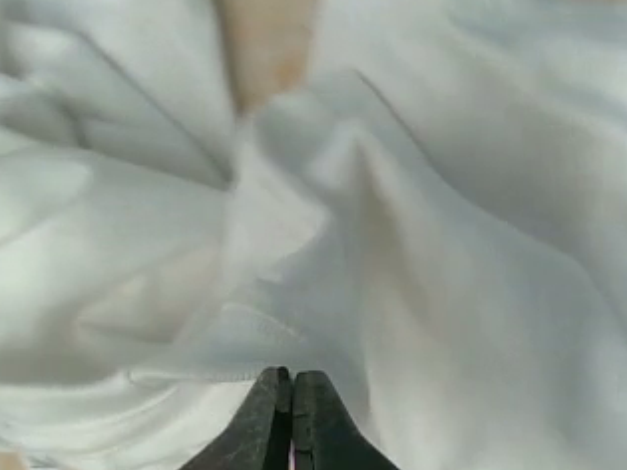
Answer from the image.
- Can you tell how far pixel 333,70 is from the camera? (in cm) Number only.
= 27.5
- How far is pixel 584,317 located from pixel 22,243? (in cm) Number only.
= 16.8
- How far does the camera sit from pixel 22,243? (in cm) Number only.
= 23.3
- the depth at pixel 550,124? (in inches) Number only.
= 9.5
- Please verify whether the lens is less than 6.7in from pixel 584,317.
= nope
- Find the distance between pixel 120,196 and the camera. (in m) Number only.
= 0.247
